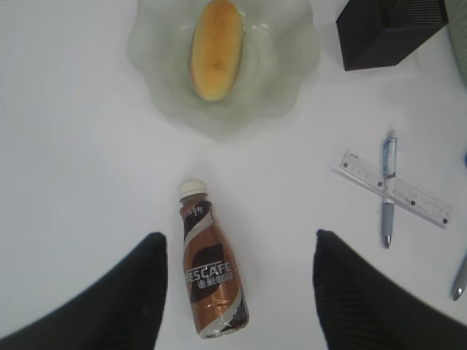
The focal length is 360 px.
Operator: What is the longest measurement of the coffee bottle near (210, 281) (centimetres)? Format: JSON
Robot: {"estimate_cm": 16.5}
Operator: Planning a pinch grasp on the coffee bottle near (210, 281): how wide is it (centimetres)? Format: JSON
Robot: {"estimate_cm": 5.5}
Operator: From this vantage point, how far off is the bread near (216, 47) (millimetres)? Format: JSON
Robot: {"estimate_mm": 397}
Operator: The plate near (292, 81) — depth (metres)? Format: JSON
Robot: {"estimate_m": 0.438}
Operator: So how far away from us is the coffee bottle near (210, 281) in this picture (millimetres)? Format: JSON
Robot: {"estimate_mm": 367}
